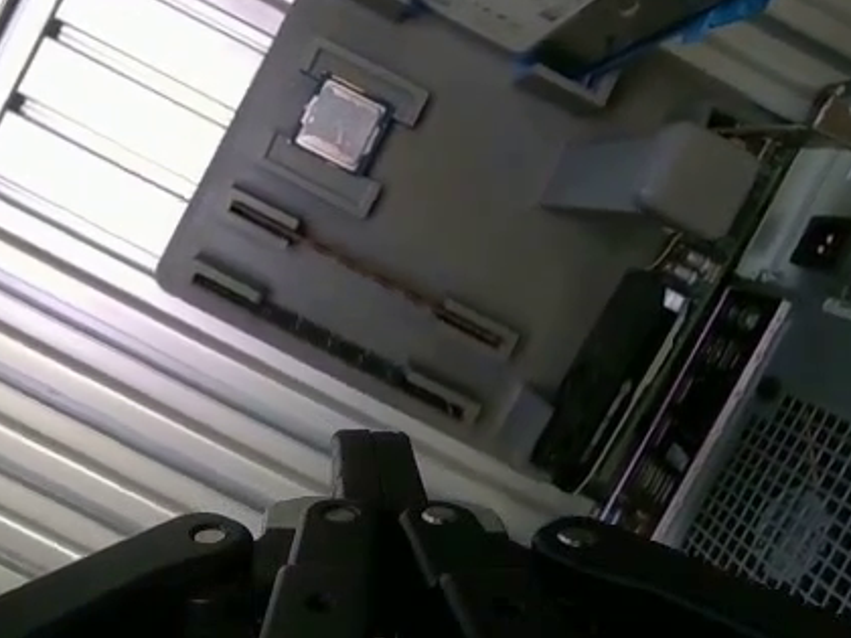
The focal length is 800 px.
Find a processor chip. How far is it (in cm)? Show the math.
Position in the image: (343, 124)
Opposite edges: (307, 107), (378, 142)
Apparent size = sqrt((378 - 307)^2 + (142 - 107)^2) = 79 px
True size: about 3.5 cm
Depth = focal length * true size / apparent size = 800 * 3.5 / 79 = 35.4 cm
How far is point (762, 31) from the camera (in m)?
0.379
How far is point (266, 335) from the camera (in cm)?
37.3
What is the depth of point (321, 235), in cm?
37.2
